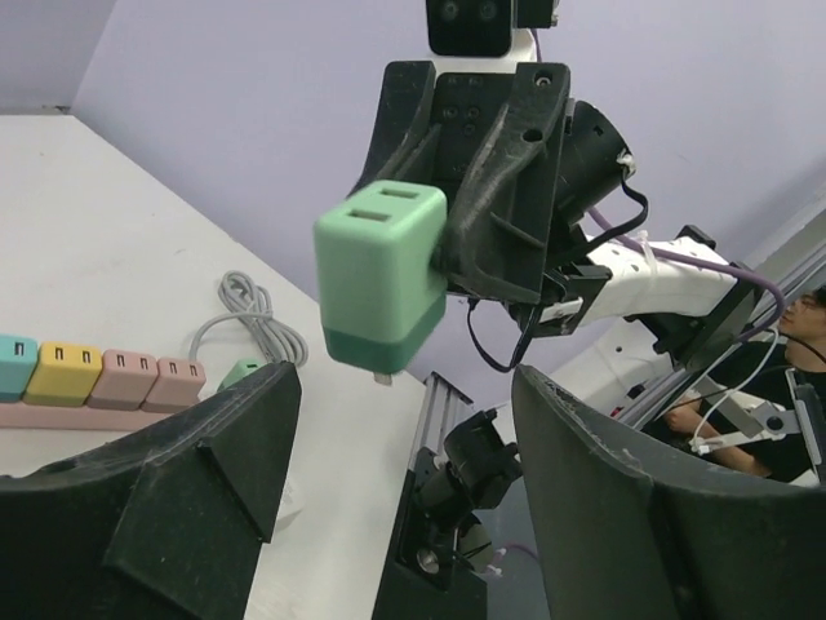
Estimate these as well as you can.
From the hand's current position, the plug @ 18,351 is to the left.
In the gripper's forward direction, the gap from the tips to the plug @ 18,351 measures 11.8 cm.
